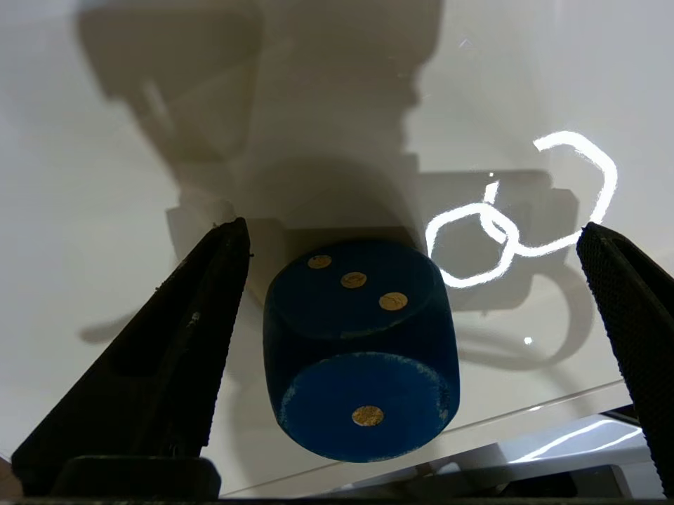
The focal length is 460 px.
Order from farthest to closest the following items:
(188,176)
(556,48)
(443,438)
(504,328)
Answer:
(443,438)
(504,328)
(188,176)
(556,48)

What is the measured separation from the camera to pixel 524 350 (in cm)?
18.2

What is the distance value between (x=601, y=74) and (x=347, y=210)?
83mm

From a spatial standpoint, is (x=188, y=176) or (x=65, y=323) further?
(x=65, y=323)

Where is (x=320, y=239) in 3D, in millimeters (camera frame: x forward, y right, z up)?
(156, -6, 4)

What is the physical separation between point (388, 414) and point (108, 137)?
0.110 m

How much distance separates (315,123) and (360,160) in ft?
0.057

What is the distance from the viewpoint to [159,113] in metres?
0.133

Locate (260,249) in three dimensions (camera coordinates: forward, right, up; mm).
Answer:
(158, -26, 1)

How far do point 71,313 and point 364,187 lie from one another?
11.5 centimetres

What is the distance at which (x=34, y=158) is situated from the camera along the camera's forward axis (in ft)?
0.465

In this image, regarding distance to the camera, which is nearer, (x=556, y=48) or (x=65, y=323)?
(x=556, y=48)

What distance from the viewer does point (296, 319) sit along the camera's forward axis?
0.125 metres

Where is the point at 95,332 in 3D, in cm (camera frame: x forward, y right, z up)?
(17.9, -8.9, -3.0)

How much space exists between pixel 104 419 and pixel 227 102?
3.47 inches

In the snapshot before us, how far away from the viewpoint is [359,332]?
117 millimetres

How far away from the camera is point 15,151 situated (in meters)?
0.141

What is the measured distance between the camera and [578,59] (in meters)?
0.121

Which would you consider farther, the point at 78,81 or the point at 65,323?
the point at 65,323

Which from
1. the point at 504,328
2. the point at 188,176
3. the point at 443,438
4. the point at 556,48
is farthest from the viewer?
the point at 443,438

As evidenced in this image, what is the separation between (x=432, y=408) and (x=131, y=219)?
0.109 meters

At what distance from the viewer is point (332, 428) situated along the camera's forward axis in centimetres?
12.6

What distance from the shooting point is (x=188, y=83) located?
0.129m
